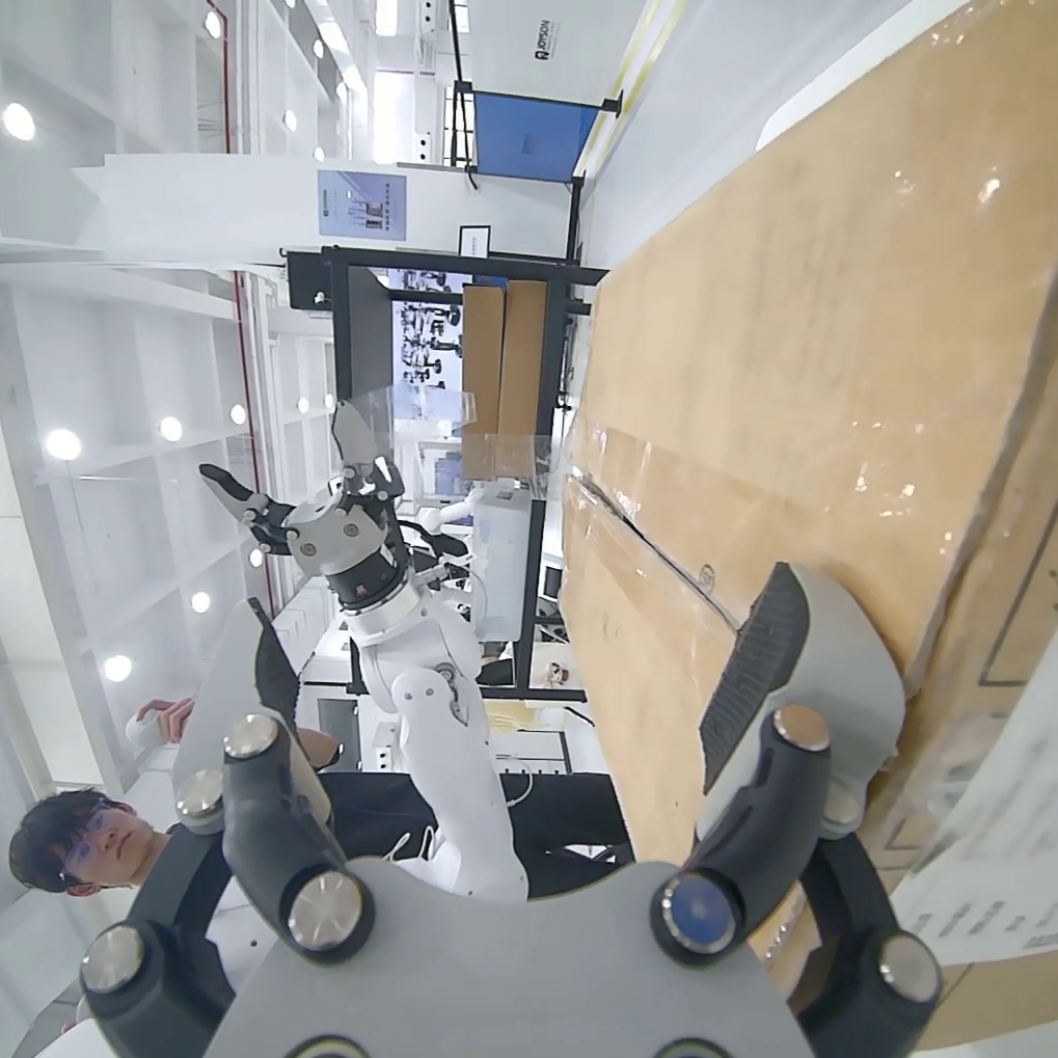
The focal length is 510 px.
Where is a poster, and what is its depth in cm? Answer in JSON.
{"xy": [355, 204], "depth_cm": 309.4}
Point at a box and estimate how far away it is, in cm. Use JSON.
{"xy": [900, 359], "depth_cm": 8.2}
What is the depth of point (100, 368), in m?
3.660
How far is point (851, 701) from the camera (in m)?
0.078
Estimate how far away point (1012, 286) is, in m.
0.063
